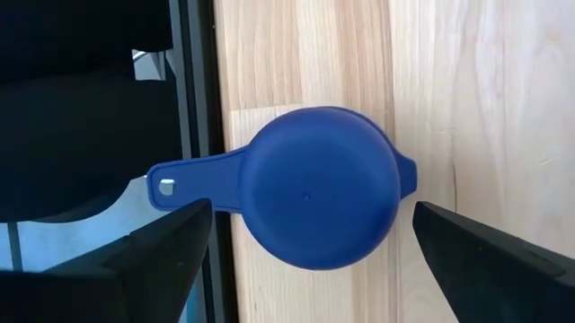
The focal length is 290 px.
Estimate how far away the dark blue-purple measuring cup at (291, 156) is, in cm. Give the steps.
Real size: about 5.8 cm
Opposite edges: (257, 240), (312, 106)
Size in pixels = sqrt((312 - 257)^2 + (240 - 106)^2) = 145 px
Distance = focal length * real size / size in pixels = 290 * 5.8 / 145 = 11.6 cm
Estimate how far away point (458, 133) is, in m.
0.133
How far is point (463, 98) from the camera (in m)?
0.131
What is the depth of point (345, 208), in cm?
10.4
